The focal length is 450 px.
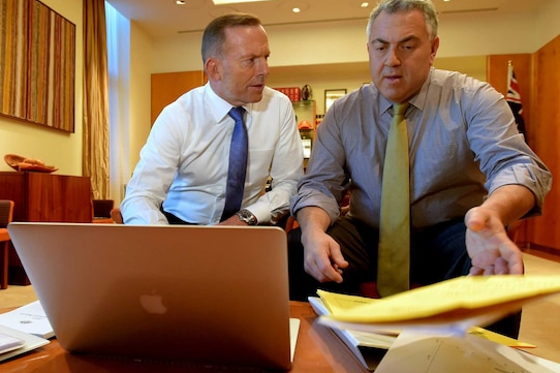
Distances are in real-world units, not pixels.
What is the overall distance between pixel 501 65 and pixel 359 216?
15.6 feet

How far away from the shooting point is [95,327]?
540mm

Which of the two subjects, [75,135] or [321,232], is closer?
[321,232]

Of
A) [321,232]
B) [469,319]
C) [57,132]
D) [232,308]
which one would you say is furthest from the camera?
[57,132]

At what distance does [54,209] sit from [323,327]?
9.31 feet

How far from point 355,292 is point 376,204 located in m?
0.29

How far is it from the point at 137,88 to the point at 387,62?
4.65m

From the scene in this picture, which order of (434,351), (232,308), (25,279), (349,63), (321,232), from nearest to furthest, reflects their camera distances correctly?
(232,308) < (434,351) < (321,232) < (25,279) < (349,63)

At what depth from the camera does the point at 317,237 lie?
1097mm

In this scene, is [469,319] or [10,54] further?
[10,54]

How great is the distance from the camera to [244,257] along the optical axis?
43cm

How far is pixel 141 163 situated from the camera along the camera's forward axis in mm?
1611

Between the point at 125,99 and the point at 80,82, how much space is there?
100cm

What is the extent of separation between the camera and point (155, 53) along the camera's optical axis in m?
5.97

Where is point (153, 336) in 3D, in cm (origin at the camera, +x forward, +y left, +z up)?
(53, 16, -19)

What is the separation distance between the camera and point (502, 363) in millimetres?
557

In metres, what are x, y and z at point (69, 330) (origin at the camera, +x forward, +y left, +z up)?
(0.56, 0.28, -0.19)

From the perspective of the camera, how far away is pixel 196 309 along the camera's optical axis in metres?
0.48

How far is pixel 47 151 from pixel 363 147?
3.20 m

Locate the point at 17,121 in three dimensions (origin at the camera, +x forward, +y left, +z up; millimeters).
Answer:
(3319, 2054, 512)

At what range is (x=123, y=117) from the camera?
5.19 metres

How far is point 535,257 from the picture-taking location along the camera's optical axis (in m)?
4.74

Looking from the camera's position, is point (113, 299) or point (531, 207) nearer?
point (113, 299)
